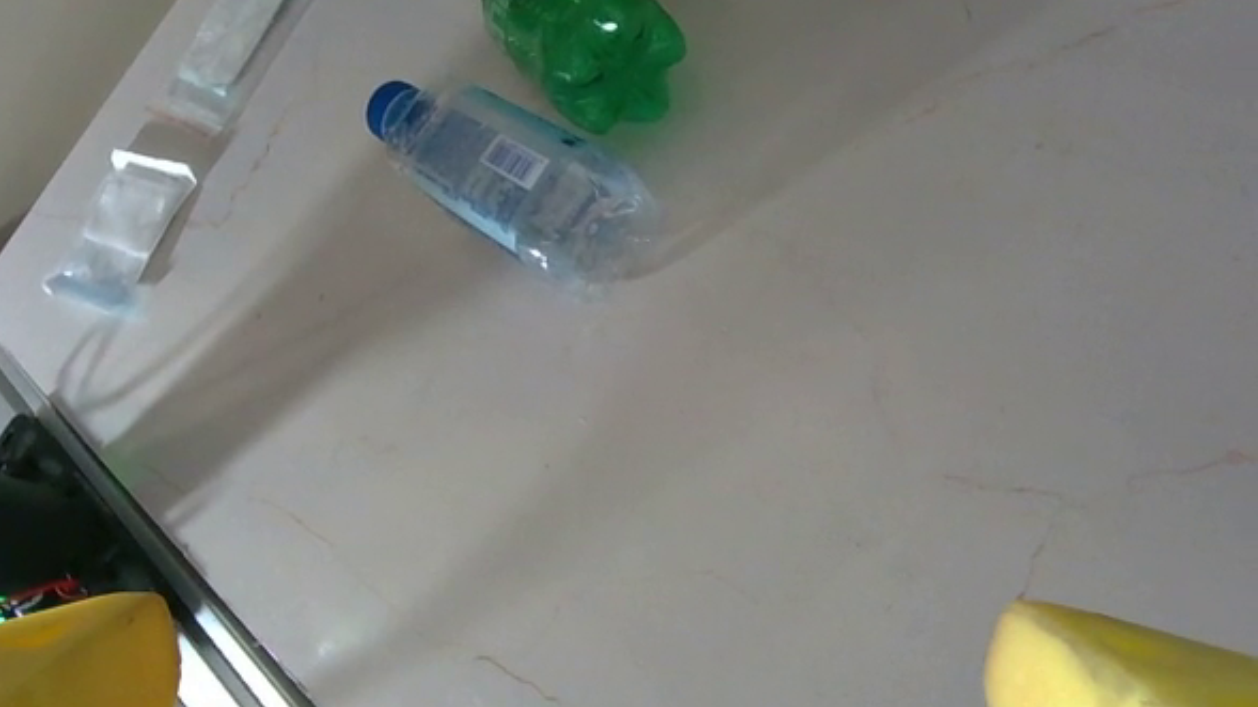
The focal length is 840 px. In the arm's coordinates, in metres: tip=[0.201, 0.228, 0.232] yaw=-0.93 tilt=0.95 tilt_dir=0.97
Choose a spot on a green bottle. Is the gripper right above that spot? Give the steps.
Green bottle: at (582, 30)
Spot straight below the gripper: (850, 681)
Offset right in the image ≈ -0.067 m
Offset up in the image ≈ 0.246 m
Image right, in the arm's axes = (cos(yaw), sin(yaw)) = (cos(-0.93), sin(-0.93)) = (0.598, -0.802)
Image up, in the arm's axes = (-sin(yaw), cos(yaw)) = (0.802, 0.598)
Move = offset right × image right + offset up × image up = -0.067 × (0.598, -0.802) + 0.246 × (0.802, 0.598) = (0.157, 0.201) m
New position = tip + move = (0.201, 0.228) + (0.157, 0.201) = (0.358, 0.429) m
Distance to move = √(0.157² + 0.201²) = 0.255 m
Lined up (within 0.02 m)? 0.255 ≥ 0.02, so no
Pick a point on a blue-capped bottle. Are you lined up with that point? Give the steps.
Blue-capped bottle: at (515, 189)
Spot straight below the gripper: (850, 681)
Offset right in the image ≈ -0.101 m
Offset up in the image ≈ 0.184 m
Image right, in the arm's axes = (cos(yaw), sin(yaw)) = (cos(-0.93), sin(-0.93)) = (0.598, -0.802)
Image up, in the arm's axes = (-sin(yaw), cos(yaw)) = (0.802, 0.598)
Move = offset right × image right + offset up × image up = -0.101 × (0.598, -0.802) + 0.184 × (0.802, 0.598) = (0.087, 0.191) m
New position = tip + move = (0.201, 0.228) + (0.087, 0.191) = (0.288, 0.419) m
Distance to move = √(0.087² + 0.191²) = 0.210 m
Lined up (within 0.02 m)? 0.210 ≥ 0.02, so no
